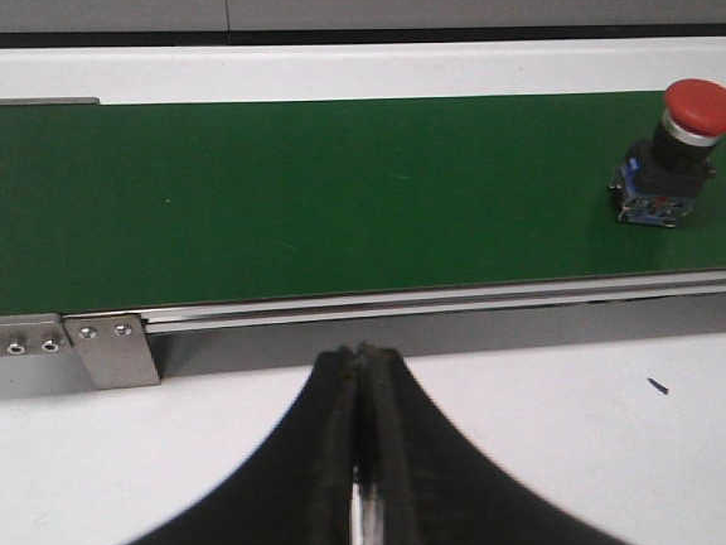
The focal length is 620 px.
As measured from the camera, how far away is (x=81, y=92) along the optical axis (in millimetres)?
476

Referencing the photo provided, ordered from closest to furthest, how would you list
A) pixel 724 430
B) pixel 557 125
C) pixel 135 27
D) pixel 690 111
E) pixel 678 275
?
pixel 690 111, pixel 678 275, pixel 724 430, pixel 557 125, pixel 135 27

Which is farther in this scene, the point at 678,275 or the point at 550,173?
the point at 550,173

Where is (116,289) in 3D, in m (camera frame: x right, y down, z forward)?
(-0.117, 0.008, 0.294)

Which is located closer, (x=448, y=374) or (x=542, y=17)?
(x=448, y=374)

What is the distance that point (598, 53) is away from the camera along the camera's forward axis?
56.7 centimetres

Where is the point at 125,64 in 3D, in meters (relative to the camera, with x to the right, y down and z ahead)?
(-0.195, -0.170, 0.502)

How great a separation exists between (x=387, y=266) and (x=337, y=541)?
0.835 ft

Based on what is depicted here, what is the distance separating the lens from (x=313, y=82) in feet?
1.676

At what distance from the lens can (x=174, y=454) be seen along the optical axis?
0.319m

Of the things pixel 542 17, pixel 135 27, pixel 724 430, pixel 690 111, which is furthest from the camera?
pixel 542 17

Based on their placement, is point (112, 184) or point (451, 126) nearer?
point (112, 184)

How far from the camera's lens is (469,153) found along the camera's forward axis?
37.3 cm

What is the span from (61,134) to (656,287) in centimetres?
34.2

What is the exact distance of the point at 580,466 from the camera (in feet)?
1.098

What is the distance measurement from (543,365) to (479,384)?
4.2 cm

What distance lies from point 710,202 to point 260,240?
0.260m

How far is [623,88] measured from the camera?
1.765ft

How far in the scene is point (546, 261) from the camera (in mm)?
326

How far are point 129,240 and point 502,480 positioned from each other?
277mm

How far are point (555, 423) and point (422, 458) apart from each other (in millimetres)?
295

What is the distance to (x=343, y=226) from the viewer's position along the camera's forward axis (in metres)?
0.330

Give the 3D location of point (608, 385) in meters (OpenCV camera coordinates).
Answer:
(0.142, 0.065, 0.366)
